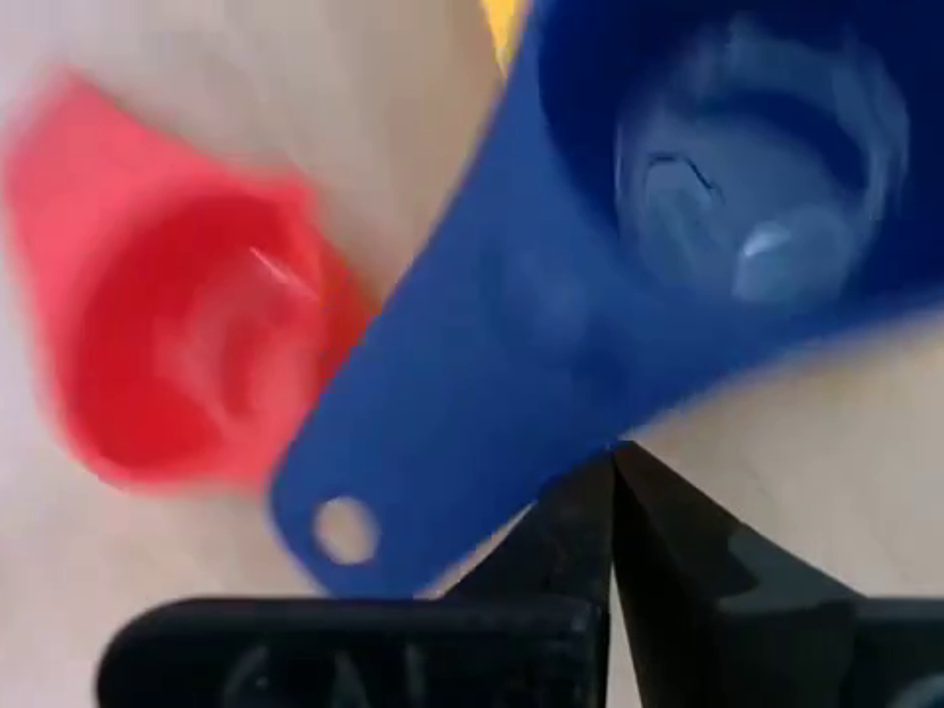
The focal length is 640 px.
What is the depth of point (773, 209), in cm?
12.5
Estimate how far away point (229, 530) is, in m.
0.138
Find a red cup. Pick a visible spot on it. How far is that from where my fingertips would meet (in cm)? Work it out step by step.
Where the fingertips would meet: at (604, 468), depth: about 10.9 cm
Red cup: at (199, 307), depth: about 13.9 cm
Ahead = object depth - fingertip depth = 13.9 - 10.9 = 3.0 cm
Right of the fingertips: about -8.5 cm
Down from the fingertips: about -3.0 cm
Distance = sqrt(ahead^2 + right^2 + down^2) = sqrt(3.0^2 + (-8.5)^2 + (-3.0)^2) = 9.5 cm
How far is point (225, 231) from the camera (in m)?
0.132
